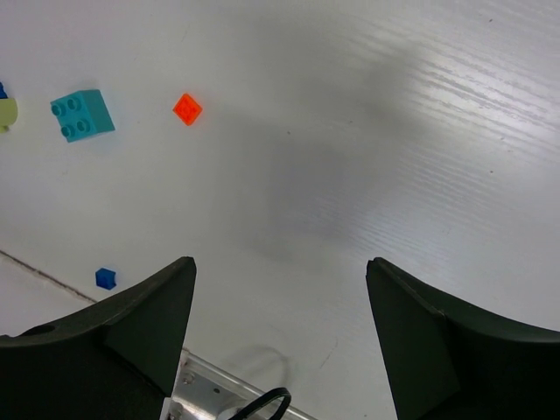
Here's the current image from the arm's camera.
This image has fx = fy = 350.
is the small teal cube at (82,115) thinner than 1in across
no

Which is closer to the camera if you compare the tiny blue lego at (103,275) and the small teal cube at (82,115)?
the small teal cube

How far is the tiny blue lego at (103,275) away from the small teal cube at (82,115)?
148mm

